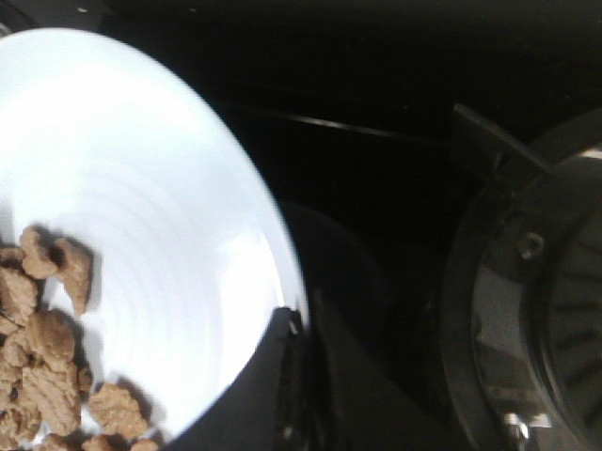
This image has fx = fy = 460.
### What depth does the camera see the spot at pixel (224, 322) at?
about 137 millimeters

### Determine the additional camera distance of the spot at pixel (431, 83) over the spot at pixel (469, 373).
about 43 millimeters

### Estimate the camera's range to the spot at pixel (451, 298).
about 189 millimeters

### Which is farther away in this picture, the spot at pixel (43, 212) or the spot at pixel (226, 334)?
the spot at pixel (43, 212)

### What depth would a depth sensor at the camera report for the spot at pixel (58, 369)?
about 155 millimeters

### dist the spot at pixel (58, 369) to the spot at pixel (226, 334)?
about 63 millimeters

